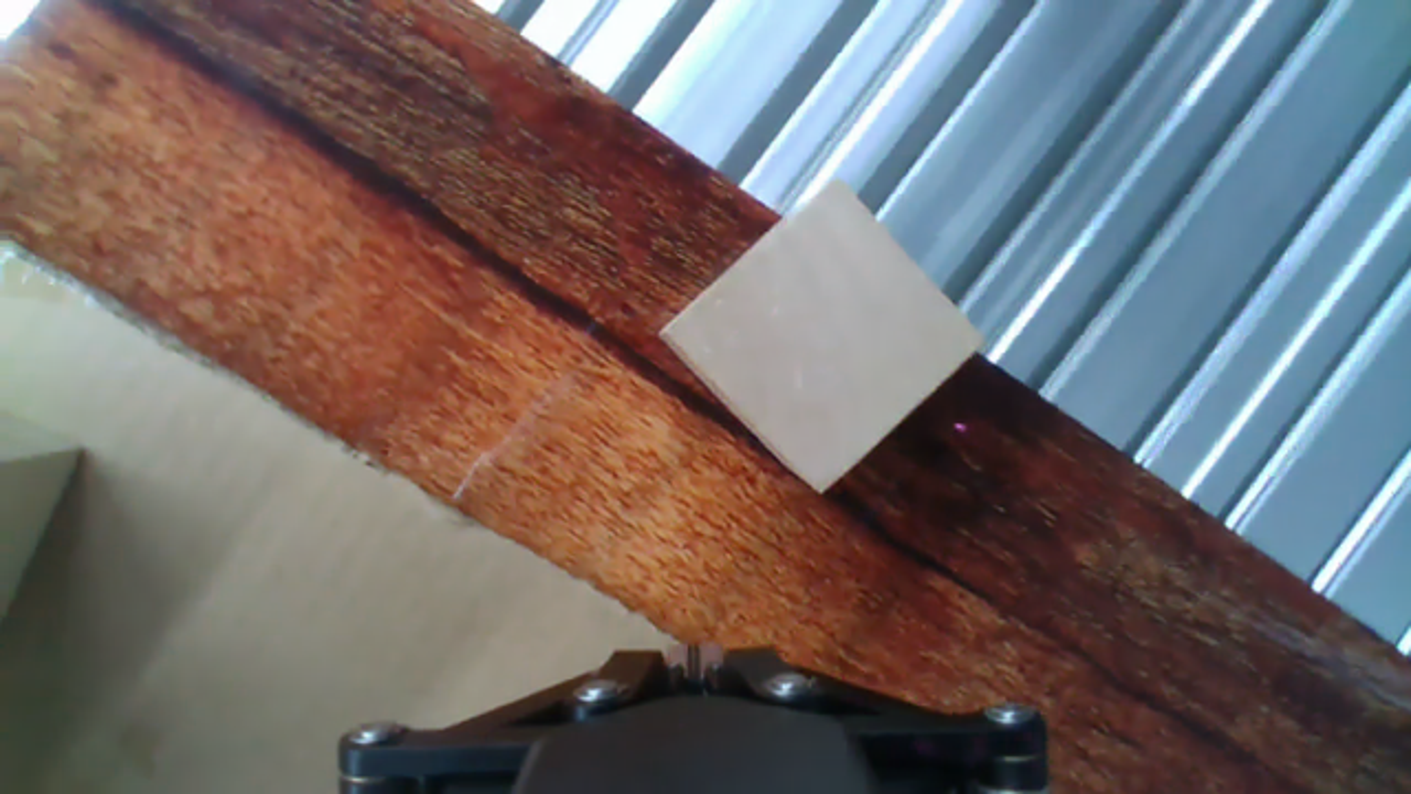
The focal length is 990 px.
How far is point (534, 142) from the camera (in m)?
0.309
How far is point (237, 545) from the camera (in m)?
0.300
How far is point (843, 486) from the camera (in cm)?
33.6
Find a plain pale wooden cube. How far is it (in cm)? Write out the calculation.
Location: (821, 338)
Edges: (738, 416), (907, 258)
Size in pixels = sqrt((907 - 738)^2 + (416 - 258)^2) = 231 px
Actual size ≈ 6.3 cm
Depth = focal length * actual size / size in pixels = 990 * 6.3 / 231 = 27.0 cm
